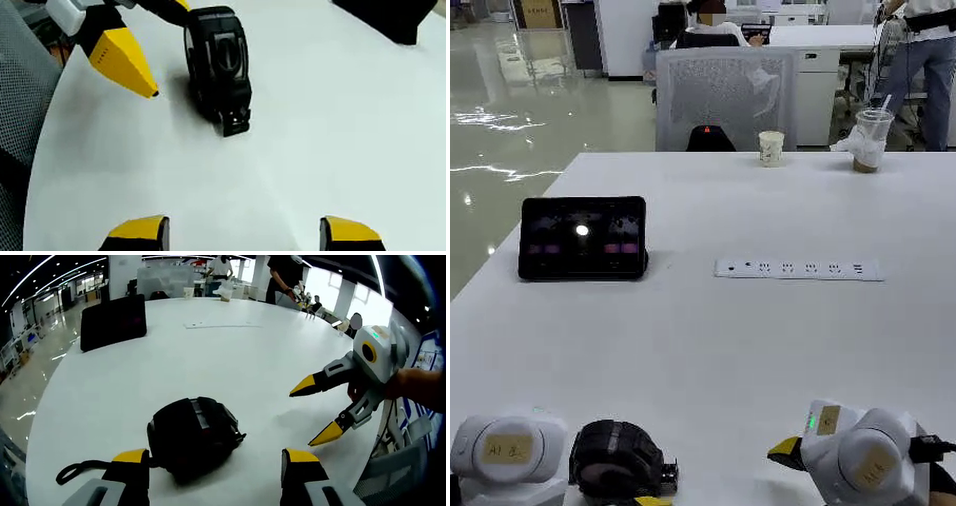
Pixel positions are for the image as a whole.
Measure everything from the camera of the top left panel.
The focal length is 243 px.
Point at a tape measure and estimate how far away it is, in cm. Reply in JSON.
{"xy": [218, 69], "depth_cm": 19.3}
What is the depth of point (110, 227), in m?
0.136
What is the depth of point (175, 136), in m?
0.204
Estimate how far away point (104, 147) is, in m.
0.187
